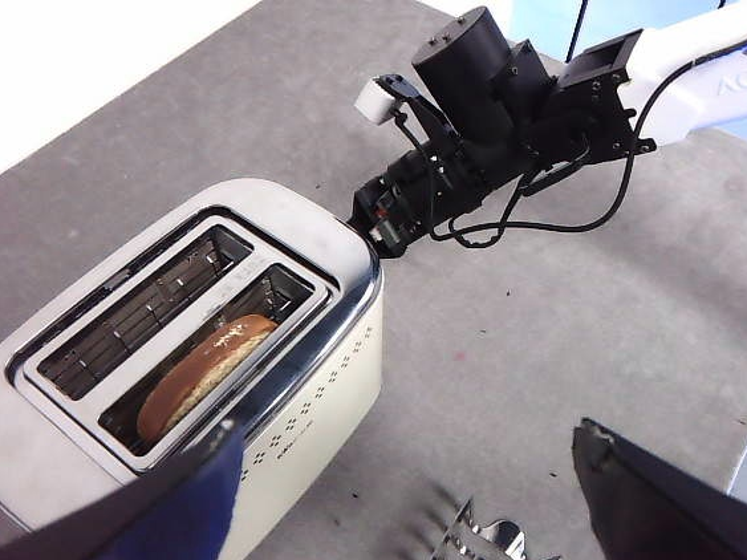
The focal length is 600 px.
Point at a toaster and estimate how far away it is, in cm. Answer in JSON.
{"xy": [248, 246], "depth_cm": 40.2}
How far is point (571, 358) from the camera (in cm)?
57.1
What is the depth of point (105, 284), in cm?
37.9
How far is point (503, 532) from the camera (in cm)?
48.1
